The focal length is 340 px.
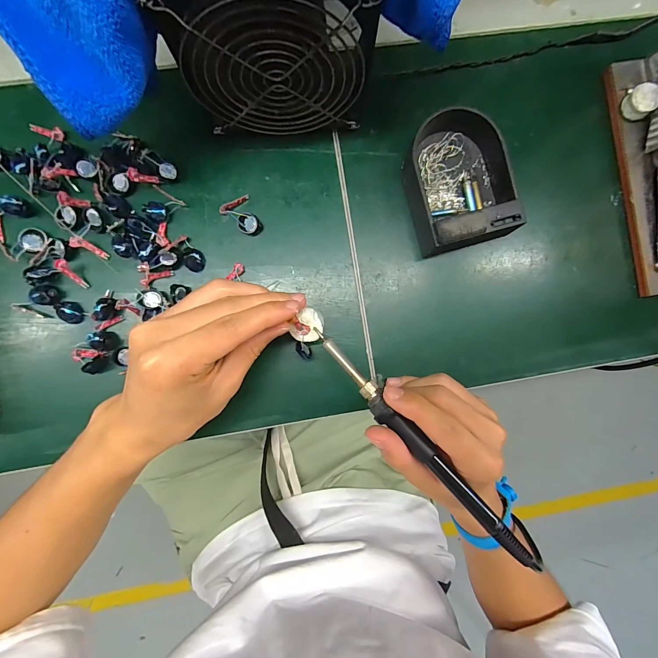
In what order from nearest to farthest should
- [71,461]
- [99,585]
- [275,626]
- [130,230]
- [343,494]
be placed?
1. [71,461]
2. [130,230]
3. [275,626]
4. [343,494]
5. [99,585]

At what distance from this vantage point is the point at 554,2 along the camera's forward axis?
29.0 cm

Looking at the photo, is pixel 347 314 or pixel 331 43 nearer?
pixel 331 43

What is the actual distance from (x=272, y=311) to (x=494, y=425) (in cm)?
17.2

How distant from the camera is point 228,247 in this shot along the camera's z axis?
0.934ft

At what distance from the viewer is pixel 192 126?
28.5cm

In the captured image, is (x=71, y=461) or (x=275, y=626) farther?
(x=275, y=626)

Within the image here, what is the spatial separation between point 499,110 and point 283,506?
19.12 inches

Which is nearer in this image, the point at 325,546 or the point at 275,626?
the point at 275,626

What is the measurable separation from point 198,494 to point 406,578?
0.960 ft

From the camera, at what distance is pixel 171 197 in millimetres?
276

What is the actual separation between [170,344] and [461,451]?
18.7 cm

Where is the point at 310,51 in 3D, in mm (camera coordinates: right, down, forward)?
(-10, -163, 207)

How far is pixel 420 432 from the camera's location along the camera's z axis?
223 mm

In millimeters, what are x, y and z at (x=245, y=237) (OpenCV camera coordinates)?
(-67, -75, 285)

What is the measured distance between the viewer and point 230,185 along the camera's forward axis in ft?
0.938

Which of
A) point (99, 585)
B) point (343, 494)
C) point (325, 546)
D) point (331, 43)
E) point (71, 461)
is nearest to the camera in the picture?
point (331, 43)

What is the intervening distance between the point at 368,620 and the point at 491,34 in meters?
0.536

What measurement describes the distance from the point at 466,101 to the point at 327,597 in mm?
499

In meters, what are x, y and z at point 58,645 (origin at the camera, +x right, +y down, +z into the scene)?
(-0.190, 0.224, 0.244)

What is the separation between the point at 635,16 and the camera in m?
0.289

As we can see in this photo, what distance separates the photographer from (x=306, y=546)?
0.391 metres

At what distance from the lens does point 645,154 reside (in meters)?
0.281
